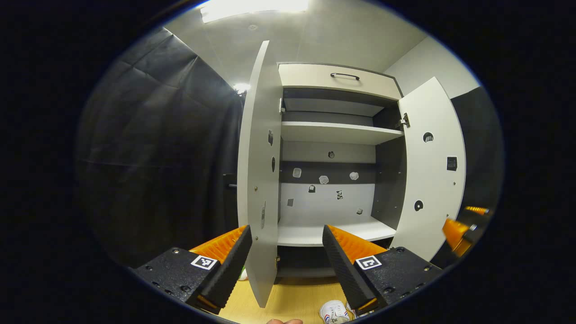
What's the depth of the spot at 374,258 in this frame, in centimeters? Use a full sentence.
The distance between the lens and the spot at 374,258 is 6.1 centimeters.
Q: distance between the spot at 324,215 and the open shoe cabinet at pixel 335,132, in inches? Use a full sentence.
The estimated distance from the open shoe cabinet at pixel 335,132 to the spot at 324,215 is 17.8 inches.
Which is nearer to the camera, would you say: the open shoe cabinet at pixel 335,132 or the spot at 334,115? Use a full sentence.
Of the open shoe cabinet at pixel 335,132 and the spot at 334,115, the camera is closer to the open shoe cabinet at pixel 335,132.
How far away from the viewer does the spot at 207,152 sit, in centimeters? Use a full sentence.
Along the camera's viewing axis, the spot at 207,152 is 77.5 centimeters out.
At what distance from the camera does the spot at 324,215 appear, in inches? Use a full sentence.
The z-distance from the camera to the spot at 324,215 is 26.0 inches.
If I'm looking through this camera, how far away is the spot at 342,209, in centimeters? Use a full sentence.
Along the camera's viewing axis, the spot at 342,209 is 65.7 centimeters out.
